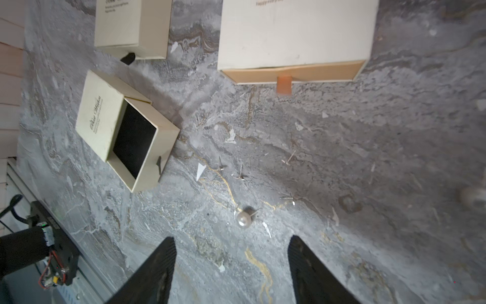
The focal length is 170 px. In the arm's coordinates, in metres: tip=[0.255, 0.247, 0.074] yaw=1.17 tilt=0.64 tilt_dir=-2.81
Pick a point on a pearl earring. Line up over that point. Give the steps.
Pearl earring: at (244, 218)
Where the gripper would land: (265, 210)
Gap right in the image: about -0.017 m
Gap up in the image: about -0.007 m
Image right, in the arm's axes = (cos(yaw), sin(yaw)) = (cos(1.17), sin(1.17)) = (0.390, 0.921)
Image up, in the arm's axes = (-sin(yaw), cos(yaw)) = (-0.921, 0.390)
Move = gap right * image right + gap up * image up = -0.017 * (0.390, 0.921) + (-0.007) * (-0.921, 0.390) = (0.000, -0.018) m
New position = tip + move = (0.255, 0.247) + (0.000, -0.018) = (0.255, 0.229) m
Length of the move = sqrt(0.000^2 + (-0.018)^2) = 0.018 m
Lined up already (within 0.02 m)? 0.018 < 0.02, so yes
